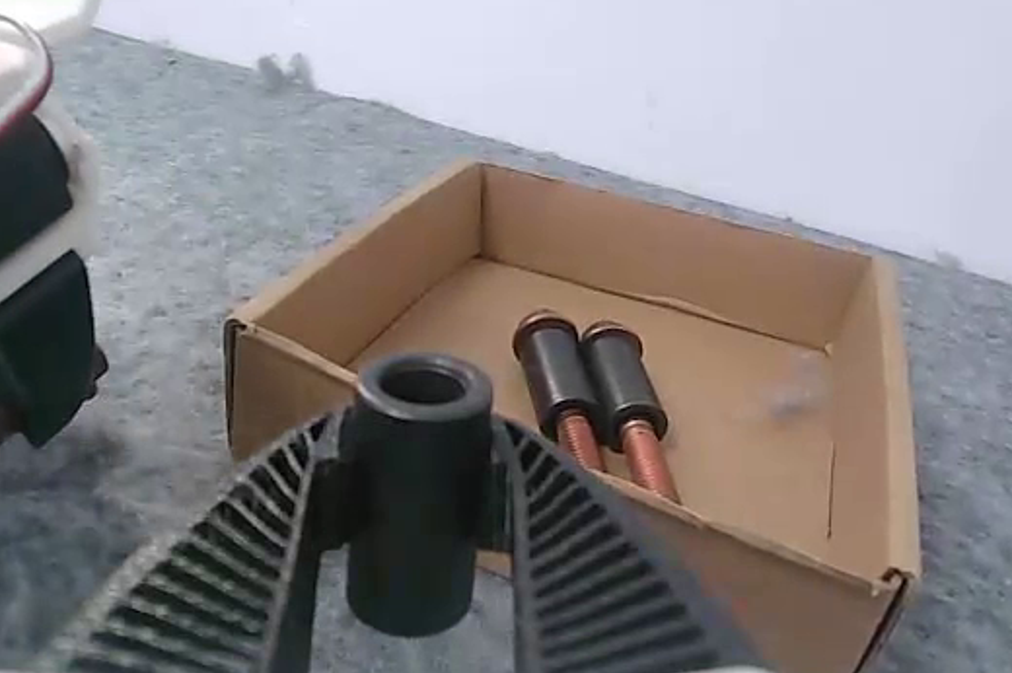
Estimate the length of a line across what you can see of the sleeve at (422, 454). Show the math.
Physical size ~ 3.9 cm
Edge pixels: (422, 353), (422, 635)
Apparent size = 635 - 353 = 282 px
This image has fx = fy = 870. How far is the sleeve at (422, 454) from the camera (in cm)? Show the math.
Depth = focal length * physical size / apparent size = 870 * 3.9 / 282 = 12.0 cm
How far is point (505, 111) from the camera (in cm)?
48.2
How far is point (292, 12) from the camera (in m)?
0.525
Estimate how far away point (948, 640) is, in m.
0.201
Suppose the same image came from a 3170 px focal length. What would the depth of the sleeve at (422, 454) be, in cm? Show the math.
Depth = focal length * physical size / apparent size = 3170 * 3.9 / 282 = 43.8 cm
